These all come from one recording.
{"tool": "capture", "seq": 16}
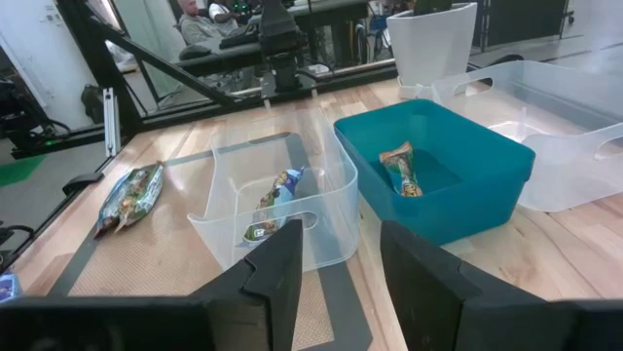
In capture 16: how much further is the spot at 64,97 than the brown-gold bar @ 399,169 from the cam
approx. 277.0 centimetres
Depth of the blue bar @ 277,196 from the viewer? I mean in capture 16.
approx. 33.9 centimetres
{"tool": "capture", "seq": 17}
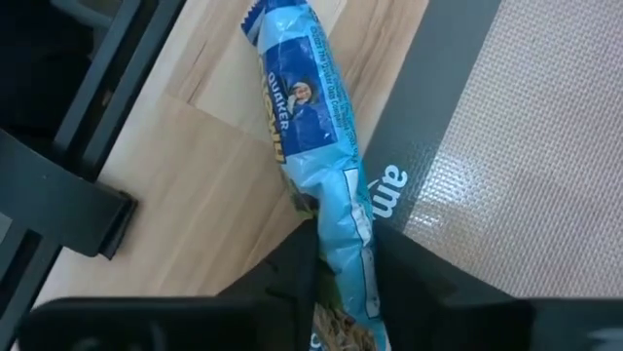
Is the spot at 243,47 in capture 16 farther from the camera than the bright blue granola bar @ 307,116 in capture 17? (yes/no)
yes
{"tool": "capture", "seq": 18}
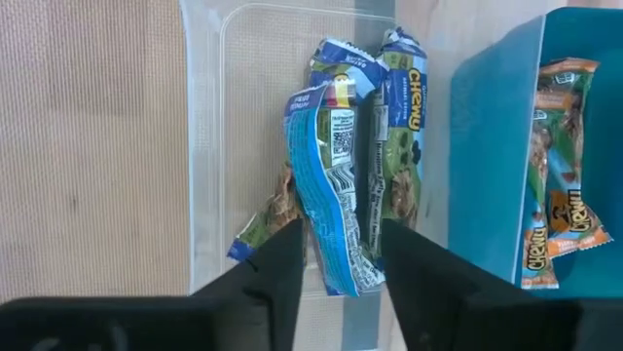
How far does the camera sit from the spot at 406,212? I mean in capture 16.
approx. 24.8 centimetres
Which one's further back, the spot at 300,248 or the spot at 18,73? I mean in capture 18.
the spot at 18,73
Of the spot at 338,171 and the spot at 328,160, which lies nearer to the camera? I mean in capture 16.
the spot at 338,171
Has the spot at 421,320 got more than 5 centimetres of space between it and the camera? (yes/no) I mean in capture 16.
yes
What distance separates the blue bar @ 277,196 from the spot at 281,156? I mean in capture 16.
approx. 14.6 centimetres
